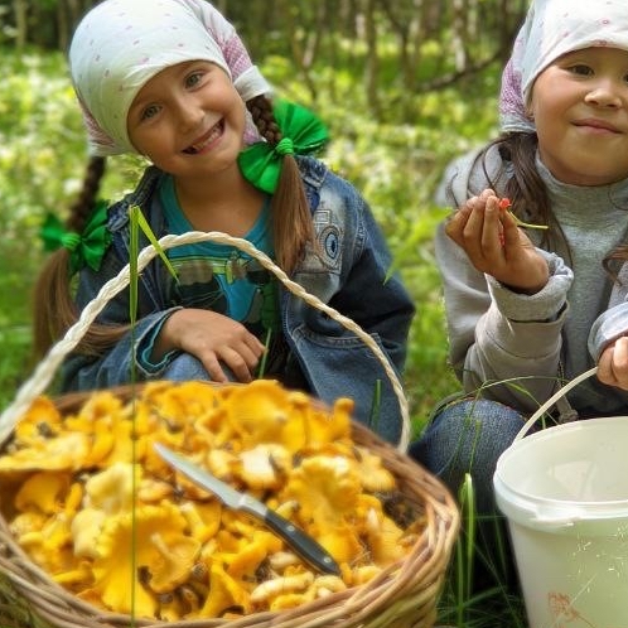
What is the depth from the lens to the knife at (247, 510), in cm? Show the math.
Edge pixels: (154, 443), (340, 572)
True size across the view ~ 30.6 cm
Size in pixels = sqrt((340 - 154)**2 + (572 - 443)**2) = 226 px
Focal length ~ 1120 px
Distance from the camera = focal length * true size / size in pixels = 1120 * 30.6 / 226 = 151.6 cm
